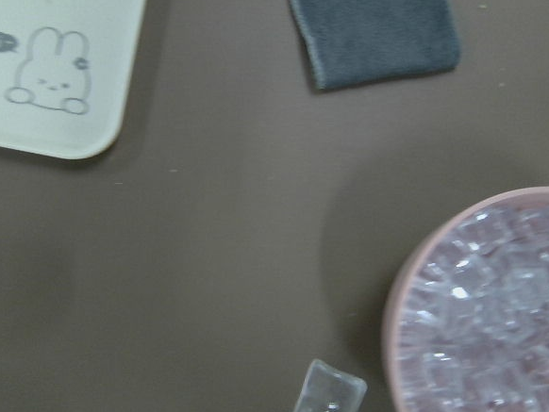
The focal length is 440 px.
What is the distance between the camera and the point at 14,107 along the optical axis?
0.33 m

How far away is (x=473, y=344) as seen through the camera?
0.957 ft

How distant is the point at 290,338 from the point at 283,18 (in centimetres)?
25.3

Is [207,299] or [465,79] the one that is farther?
[465,79]

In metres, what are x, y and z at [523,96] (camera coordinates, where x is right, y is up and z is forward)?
(0.207, 0.091, 0.358)

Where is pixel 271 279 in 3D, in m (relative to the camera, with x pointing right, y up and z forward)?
(-0.003, -0.056, 0.335)

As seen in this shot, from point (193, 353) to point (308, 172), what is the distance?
0.16m

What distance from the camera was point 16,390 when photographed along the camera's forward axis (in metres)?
0.32

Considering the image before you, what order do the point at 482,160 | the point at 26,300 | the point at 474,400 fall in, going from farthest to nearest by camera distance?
1. the point at 482,160
2. the point at 26,300
3. the point at 474,400

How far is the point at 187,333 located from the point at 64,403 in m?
0.10

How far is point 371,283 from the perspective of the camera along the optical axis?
0.34 meters

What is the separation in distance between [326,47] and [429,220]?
158 millimetres

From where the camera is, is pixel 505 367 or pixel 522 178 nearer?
pixel 505 367

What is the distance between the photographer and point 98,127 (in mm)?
332

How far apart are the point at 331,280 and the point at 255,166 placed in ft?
0.35

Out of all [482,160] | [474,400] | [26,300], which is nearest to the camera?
[474,400]

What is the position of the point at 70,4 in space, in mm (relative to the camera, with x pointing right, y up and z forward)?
(-158, 157, 338)

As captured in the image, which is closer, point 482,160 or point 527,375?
point 527,375

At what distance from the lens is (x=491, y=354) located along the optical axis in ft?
0.97

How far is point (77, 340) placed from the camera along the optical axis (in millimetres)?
323

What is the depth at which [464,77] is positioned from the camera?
0.36 meters

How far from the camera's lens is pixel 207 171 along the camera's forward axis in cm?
33.8

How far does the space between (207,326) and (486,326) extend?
19.7cm
